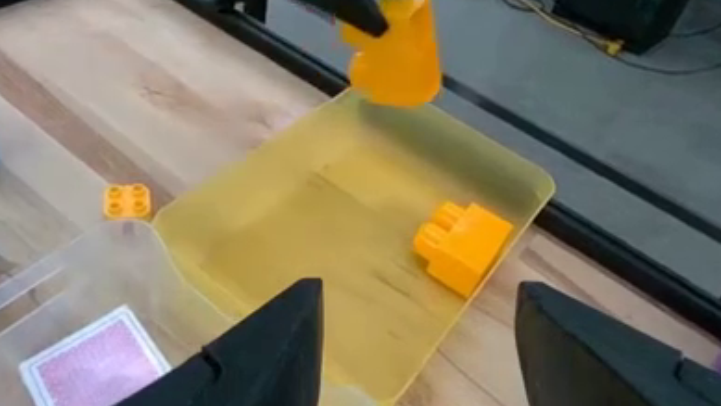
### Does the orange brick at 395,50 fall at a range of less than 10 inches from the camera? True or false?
False

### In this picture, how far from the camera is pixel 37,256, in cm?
Around 41.4 centimetres

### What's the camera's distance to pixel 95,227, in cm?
Around 42.4 centimetres

